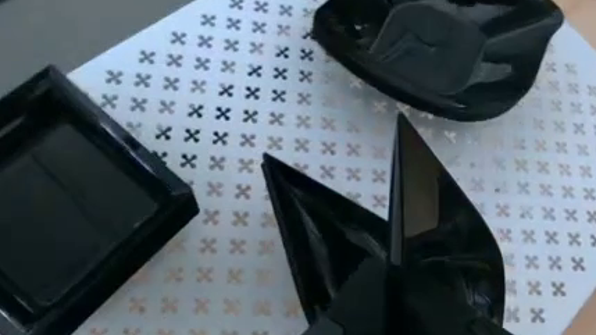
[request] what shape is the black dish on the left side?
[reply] it looks square, with straight raised edges.
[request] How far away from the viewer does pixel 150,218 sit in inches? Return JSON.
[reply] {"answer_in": 5.7}
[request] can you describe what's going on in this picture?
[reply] a pale mat covered in rows of little x-like marks lies on a surface, with glossy black dishes on it. one sits at the left and another at the top right, while dark pointed shapes reach in from the bottom.
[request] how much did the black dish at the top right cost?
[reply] i can't tell its price from a photo.
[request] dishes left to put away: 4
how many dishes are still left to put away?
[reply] 4 dishes
